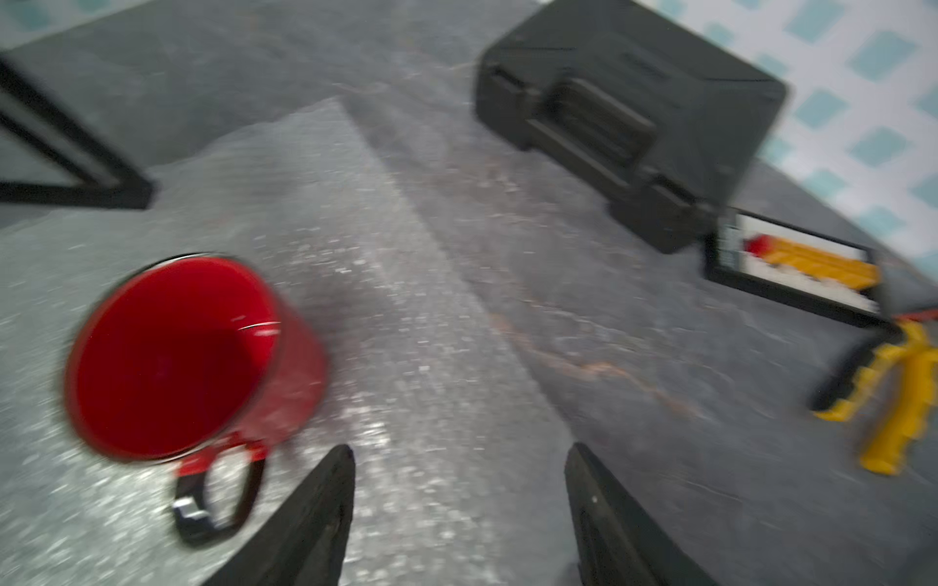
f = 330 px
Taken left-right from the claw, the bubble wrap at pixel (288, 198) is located 0.160 m left.
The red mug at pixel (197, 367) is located 0.179 m from the end effector's fingertips.
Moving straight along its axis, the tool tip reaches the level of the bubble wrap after 0.237 m.
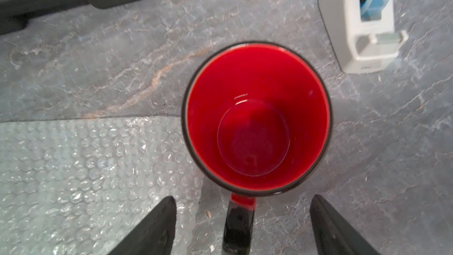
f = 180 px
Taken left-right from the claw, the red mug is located 0.011 m right.
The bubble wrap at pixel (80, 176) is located 0.191 m from the end effector's fingertips.
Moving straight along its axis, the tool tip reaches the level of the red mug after 0.097 m.
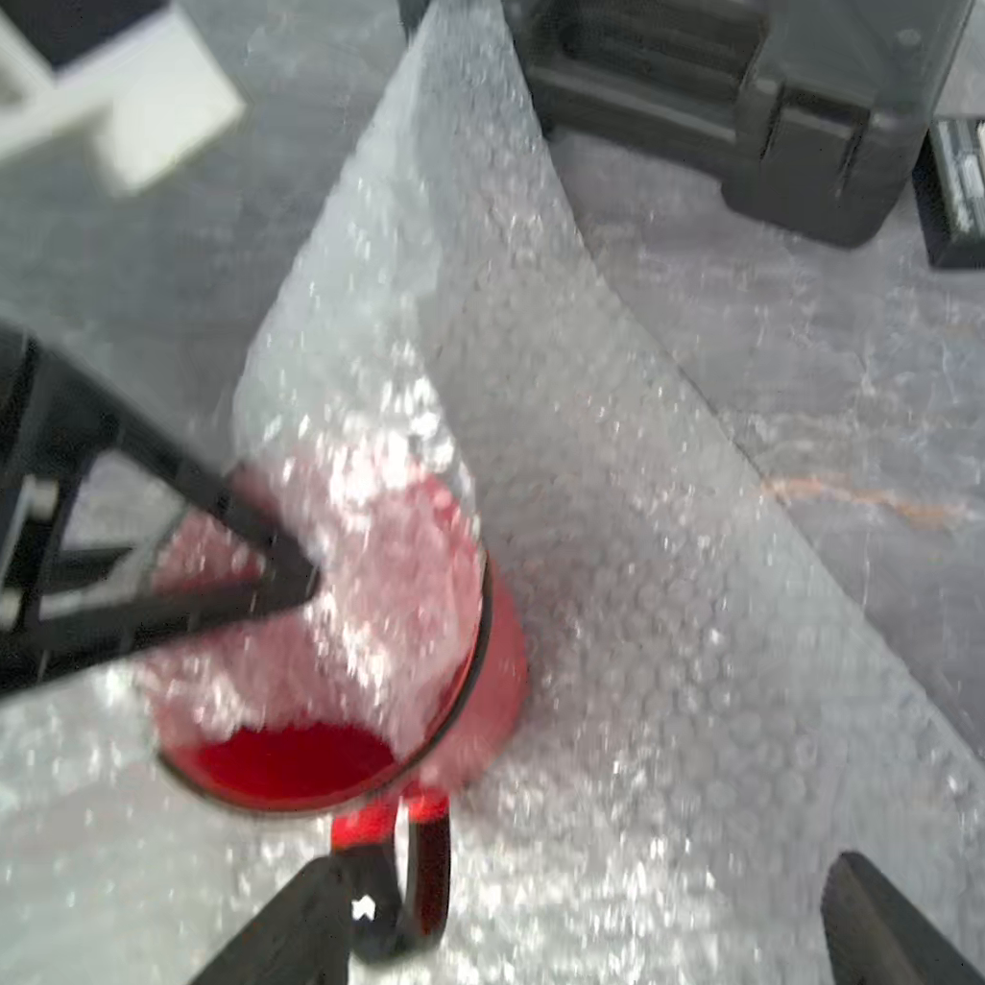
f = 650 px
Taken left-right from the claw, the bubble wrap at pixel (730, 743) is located 0.049 m right.
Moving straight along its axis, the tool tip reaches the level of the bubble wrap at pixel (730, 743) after 0.115 m.
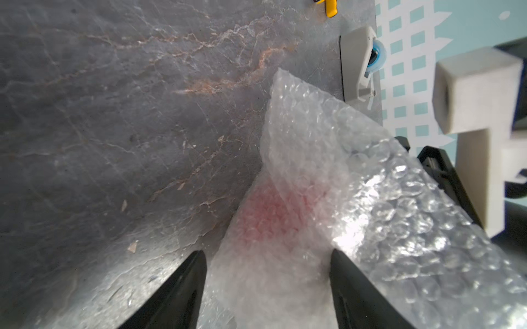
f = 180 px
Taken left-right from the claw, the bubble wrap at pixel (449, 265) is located 0.091 m right.
